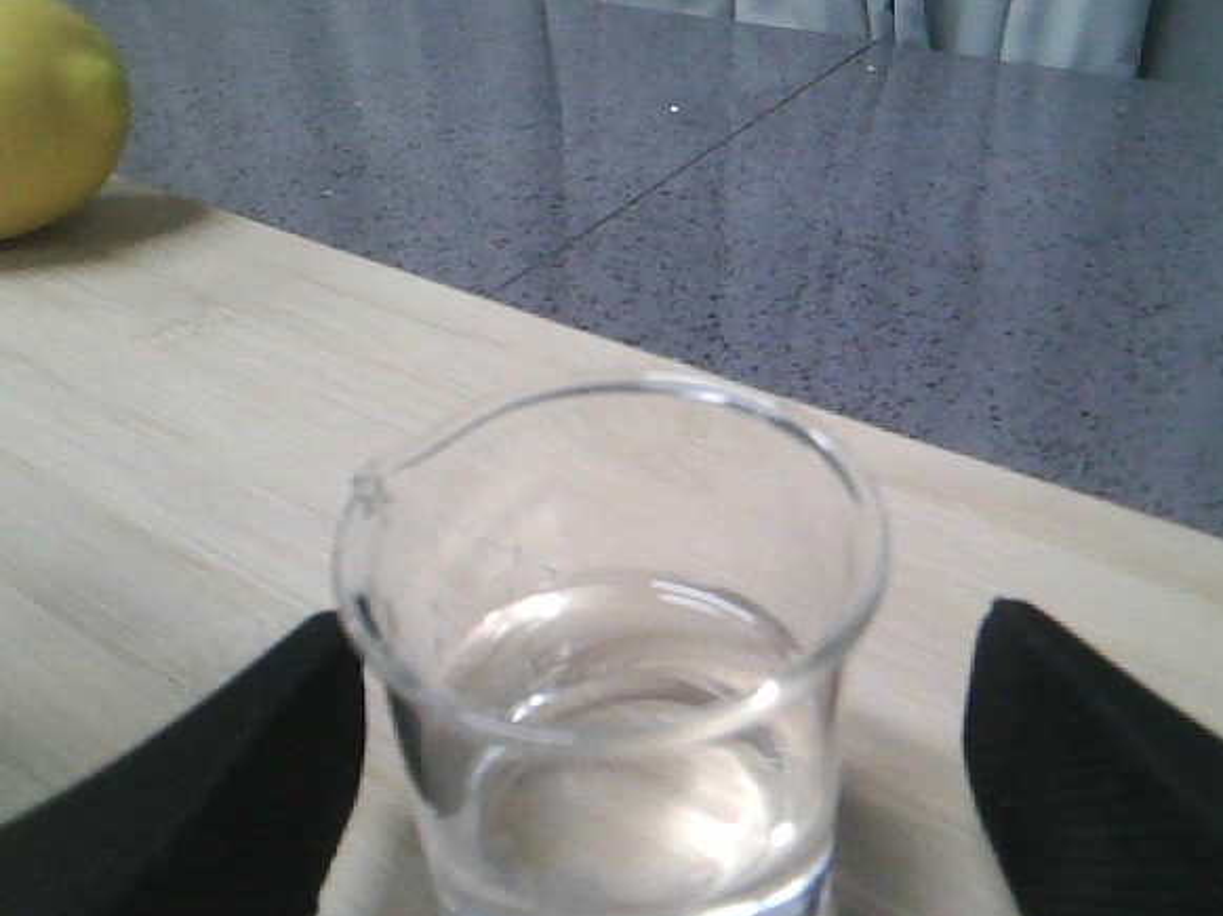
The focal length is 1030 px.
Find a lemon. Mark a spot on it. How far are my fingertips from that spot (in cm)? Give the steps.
Where the fingertips would meet: at (687, 676), depth ~ 11.7 cm
Lemon: at (53, 104), depth ~ 24.5 cm
Forward = object depth - fingertip depth = 24.5 - 11.7 = 12.8 cm
Right of the fingertips ~ -14.8 cm
Down from the fingertips ~ -10.0 cm
Total distance = sqrt(forward**2 + right**2 + down**2) = sqrt(12.8**2 + (-14.8)**2 + (-10.0)**2) = 22.0 cm
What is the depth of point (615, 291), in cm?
29.0
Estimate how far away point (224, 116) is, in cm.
41.2
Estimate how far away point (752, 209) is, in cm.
33.8
